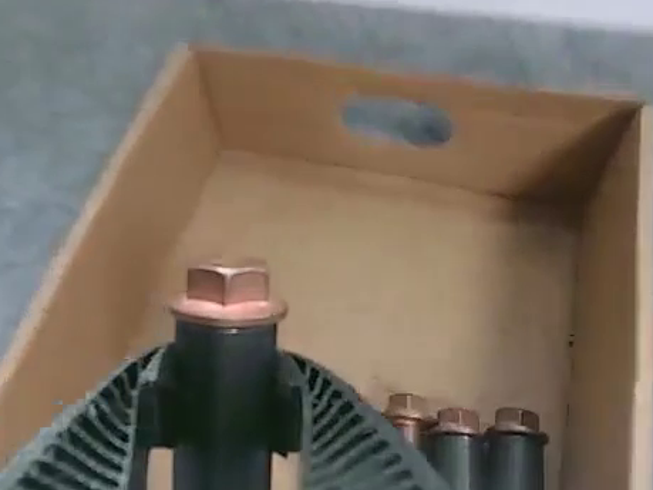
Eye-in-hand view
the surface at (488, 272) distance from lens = 0.289 m
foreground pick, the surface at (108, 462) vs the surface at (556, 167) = The surface at (108, 462)
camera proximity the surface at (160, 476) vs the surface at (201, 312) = The surface at (201, 312)
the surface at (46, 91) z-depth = 0.383 m
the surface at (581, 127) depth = 0.261 m
